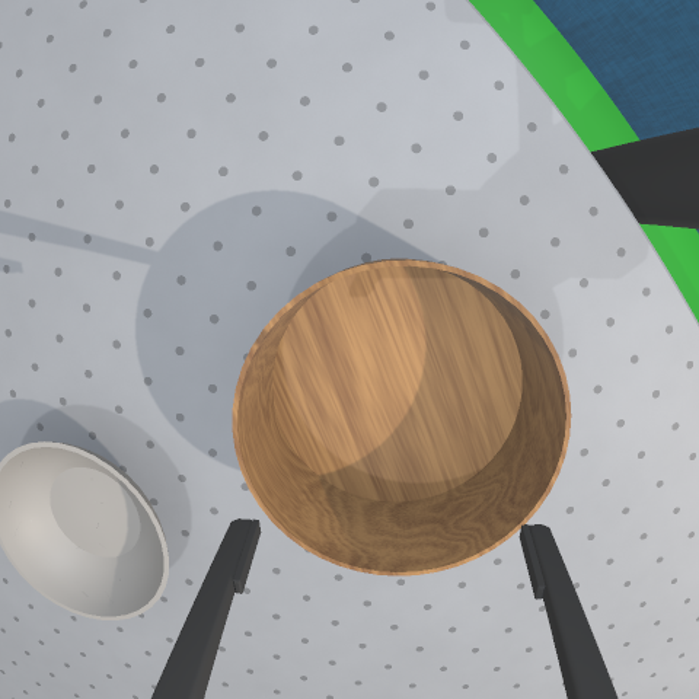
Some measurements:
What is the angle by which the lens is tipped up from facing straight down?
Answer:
14 degrees
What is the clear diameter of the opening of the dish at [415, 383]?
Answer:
5.3 inches
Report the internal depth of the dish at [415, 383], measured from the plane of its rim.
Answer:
2.3 inches
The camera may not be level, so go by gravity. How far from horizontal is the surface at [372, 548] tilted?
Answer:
86 degrees
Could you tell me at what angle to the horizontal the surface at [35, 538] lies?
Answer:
47 degrees
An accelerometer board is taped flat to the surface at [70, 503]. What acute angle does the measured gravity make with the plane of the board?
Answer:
90 degrees
